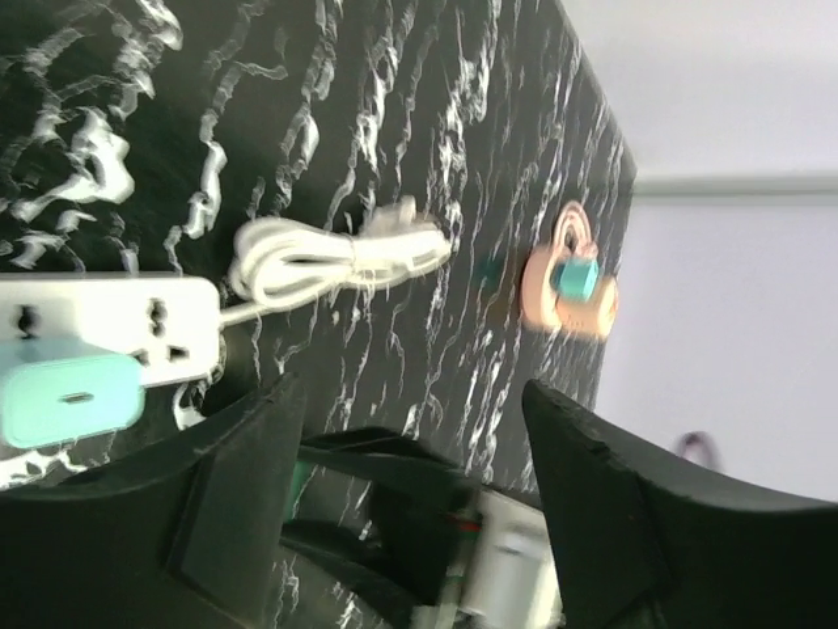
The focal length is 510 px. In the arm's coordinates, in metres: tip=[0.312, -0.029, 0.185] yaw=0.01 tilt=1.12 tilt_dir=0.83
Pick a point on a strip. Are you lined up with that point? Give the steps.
Strip: pixel (105, 320)
Going straight down, the gripper lands at: (158, 331)
Offset right in the image ≈ -0.022 m
Offset up in the image ≈ 0.007 m
Image right, in the arm's axes = (cos(yaw), sin(yaw)) = (cos(0.01), sin(0.01)) = (1.000, 0.010)
Image up, in the arm's axes = (-sin(yaw), cos(yaw)) = (-0.010, 1.000)
Move = offset right × image right + offset up × image up = -0.022 × (1.000, 0.010) + 0.007 × (-0.010, 1.000) = (-0.022, 0.007) m
Target = tip + move = (0.312, -0.029) + (-0.022, 0.007) = (0.290, -0.022) m
Length of the move = √((-0.022)² + 0.007²) = 0.023 m
Lined up (within 0.02 m)? 0.023 ≥ 0.02, so no
